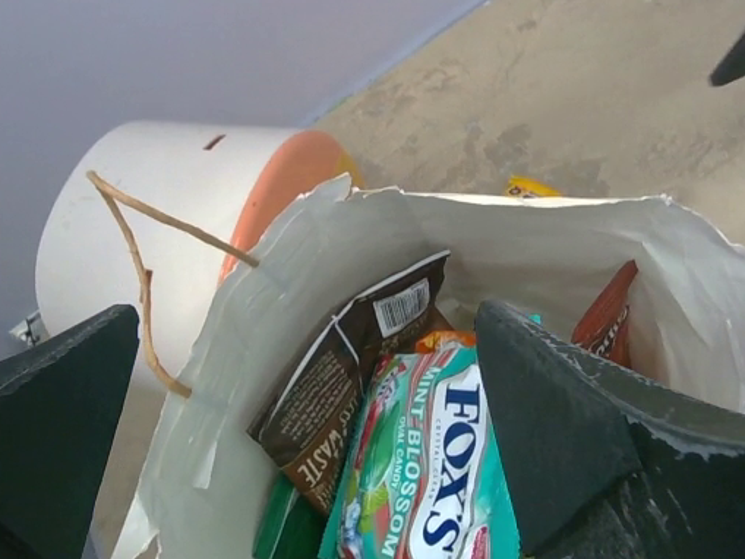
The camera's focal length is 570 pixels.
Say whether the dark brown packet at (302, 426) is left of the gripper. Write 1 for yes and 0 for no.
1
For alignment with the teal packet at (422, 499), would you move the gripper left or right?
right
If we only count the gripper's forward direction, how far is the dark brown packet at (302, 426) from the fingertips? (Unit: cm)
about 5.2 cm
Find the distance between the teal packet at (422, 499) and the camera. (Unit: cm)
about 28.0 cm
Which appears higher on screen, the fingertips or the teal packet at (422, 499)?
the fingertips
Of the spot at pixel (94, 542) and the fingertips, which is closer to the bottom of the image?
the spot at pixel (94, 542)
